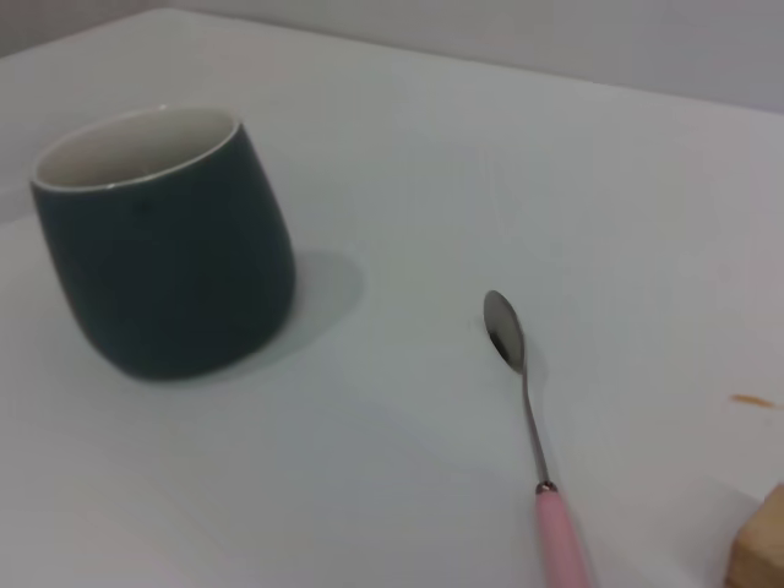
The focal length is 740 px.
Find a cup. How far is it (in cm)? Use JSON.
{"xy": [167, 235], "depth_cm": 26.8}
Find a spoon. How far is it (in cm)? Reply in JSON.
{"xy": [565, 564], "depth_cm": 20.9}
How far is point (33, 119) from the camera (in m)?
0.611
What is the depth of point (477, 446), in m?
0.253
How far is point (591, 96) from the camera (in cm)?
47.6
